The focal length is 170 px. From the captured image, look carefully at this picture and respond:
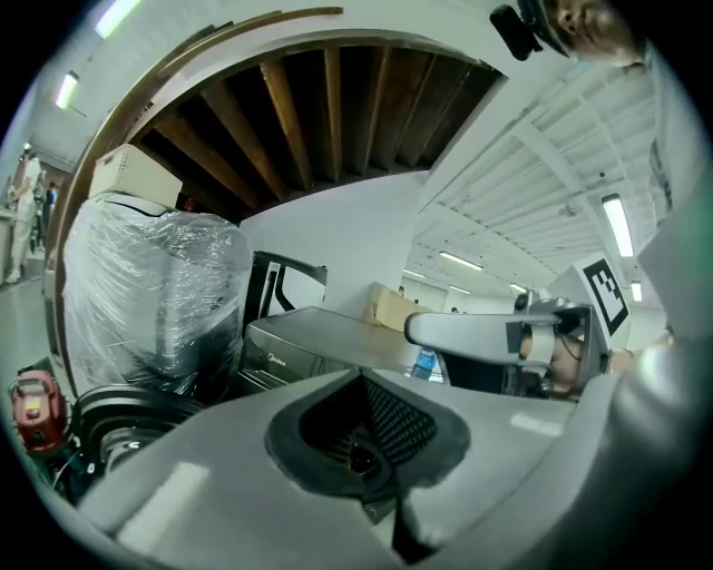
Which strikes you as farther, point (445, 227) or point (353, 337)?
point (445, 227)

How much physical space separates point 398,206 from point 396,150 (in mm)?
496

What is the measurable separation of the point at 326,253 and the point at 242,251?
0.960 m

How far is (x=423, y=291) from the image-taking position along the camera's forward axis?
440.8cm

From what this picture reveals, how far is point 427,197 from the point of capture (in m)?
1.867

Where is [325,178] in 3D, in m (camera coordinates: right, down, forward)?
(-0.285, -0.986, 1.330)

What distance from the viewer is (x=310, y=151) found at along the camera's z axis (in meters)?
1.013

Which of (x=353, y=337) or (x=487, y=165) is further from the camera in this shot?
(x=487, y=165)

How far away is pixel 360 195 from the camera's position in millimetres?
1425

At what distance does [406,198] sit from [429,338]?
5.575ft

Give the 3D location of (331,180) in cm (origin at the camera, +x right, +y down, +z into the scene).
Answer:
(-23.8, -97.5, 135.3)

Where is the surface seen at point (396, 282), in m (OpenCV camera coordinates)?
(0.342, -0.061, 1.486)

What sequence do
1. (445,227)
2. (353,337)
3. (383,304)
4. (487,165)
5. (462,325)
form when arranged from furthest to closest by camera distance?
(445,227), (487,165), (383,304), (353,337), (462,325)

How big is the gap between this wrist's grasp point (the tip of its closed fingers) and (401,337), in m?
0.624

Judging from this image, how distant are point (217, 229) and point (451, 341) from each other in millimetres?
514

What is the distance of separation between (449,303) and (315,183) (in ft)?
15.117

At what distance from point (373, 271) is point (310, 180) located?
3.227ft

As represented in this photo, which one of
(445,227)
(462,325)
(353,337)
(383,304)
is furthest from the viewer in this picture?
(445,227)

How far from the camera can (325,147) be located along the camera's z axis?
3.099ft

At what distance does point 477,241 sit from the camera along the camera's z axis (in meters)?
2.623

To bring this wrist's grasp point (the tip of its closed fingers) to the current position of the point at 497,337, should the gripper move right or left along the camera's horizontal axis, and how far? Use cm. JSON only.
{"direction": "right", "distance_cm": 8.0}

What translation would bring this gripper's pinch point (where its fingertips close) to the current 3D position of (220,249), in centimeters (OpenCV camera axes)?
(-36.9, -15.6, 25.3)

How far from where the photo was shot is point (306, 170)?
3.816ft

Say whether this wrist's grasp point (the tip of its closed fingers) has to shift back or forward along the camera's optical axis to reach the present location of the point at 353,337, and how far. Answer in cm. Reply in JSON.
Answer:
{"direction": "forward", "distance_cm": 39.7}

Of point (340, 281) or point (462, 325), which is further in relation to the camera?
point (340, 281)

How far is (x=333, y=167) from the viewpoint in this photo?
1.160 metres

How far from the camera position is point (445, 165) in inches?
50.93
